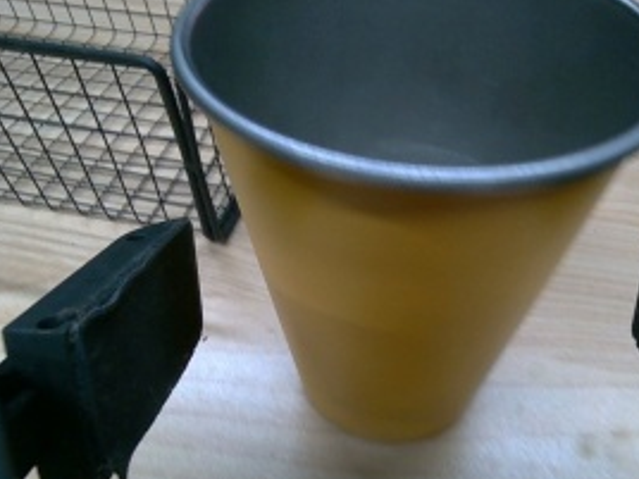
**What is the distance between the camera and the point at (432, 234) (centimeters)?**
6.8

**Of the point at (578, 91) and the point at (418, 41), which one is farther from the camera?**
point at (418, 41)

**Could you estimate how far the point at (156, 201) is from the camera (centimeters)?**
22.5

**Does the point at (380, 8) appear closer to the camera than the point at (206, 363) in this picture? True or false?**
True

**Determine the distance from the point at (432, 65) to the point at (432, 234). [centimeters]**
7.5

